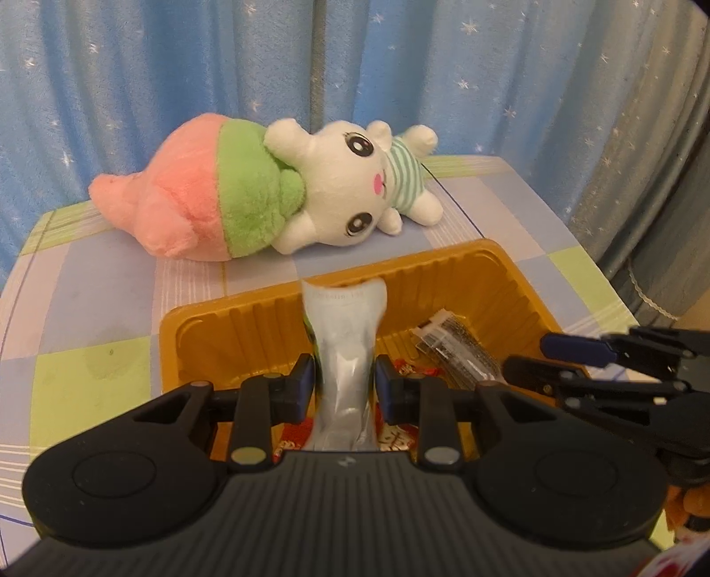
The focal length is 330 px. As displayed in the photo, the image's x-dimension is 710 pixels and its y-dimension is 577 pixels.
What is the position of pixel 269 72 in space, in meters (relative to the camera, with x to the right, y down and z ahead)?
(-0.096, -0.261, 0.345)

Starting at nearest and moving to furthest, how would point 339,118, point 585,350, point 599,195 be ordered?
point 585,350 < point 339,118 < point 599,195

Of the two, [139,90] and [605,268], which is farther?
[605,268]

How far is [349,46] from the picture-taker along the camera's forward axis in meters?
0.381

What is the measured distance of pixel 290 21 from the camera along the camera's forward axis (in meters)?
0.306

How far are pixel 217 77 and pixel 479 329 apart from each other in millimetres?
514

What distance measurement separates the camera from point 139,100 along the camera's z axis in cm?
36.5

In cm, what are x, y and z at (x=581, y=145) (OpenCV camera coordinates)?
(54.2, -31.5, 57.2)

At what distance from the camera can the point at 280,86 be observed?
0.368m

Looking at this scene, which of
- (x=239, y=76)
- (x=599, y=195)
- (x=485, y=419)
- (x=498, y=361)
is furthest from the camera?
(x=599, y=195)

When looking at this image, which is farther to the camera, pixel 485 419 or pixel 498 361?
pixel 498 361

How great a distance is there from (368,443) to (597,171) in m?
1.164

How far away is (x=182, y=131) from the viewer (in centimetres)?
25.3

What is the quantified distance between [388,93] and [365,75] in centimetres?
5.3

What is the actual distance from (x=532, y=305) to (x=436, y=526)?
228 mm

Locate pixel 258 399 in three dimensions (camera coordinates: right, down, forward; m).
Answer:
(-0.025, 0.033, 0.085)

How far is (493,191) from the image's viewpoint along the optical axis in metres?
0.440

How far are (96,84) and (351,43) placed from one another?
0.373m

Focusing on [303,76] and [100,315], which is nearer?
[100,315]

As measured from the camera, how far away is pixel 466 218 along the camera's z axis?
391 millimetres

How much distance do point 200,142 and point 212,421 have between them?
24.0 cm

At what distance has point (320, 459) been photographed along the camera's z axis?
0.197 feet

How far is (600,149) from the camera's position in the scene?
1.811 ft
